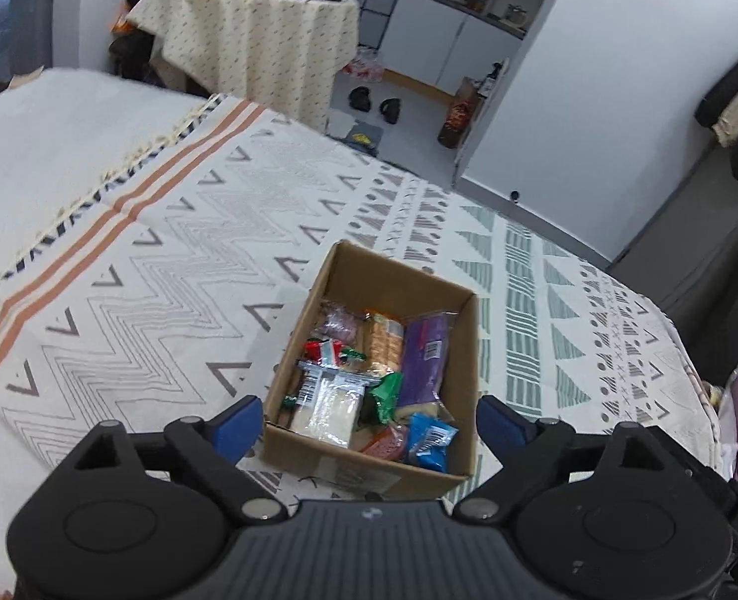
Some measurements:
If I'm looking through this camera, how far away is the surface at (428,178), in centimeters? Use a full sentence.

From where the picture was taken, the surface at (428,178) is about 158.6 centimeters away.

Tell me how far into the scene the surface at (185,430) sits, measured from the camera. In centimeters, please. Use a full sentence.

The distance between the lens and the surface at (185,430) is 8.6 centimeters.

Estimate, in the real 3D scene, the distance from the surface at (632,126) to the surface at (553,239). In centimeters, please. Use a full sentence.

The Euclidean distance from the surface at (632,126) to the surface at (553,239) measures 66.8 centimeters.

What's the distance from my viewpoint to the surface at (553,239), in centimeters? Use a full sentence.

From the viewpoint of this photo, the surface at (553,239) is 156.5 centimeters away.

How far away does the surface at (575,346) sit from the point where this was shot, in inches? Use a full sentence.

The surface at (575,346) has a depth from the camera of 20.0 inches.

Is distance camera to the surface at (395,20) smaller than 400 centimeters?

yes

